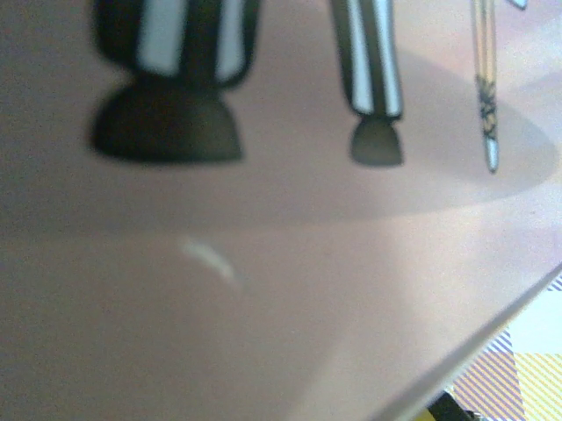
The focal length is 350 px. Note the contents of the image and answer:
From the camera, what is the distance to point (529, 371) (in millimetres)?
491

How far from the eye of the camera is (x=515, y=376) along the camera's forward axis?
49.3 centimetres

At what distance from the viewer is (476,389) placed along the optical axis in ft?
1.64

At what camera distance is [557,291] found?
1.682 feet

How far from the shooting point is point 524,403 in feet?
1.58

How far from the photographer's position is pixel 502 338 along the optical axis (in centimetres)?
51.0

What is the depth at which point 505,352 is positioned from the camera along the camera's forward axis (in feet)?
1.65

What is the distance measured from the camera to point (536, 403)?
478mm

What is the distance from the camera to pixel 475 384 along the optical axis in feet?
1.64
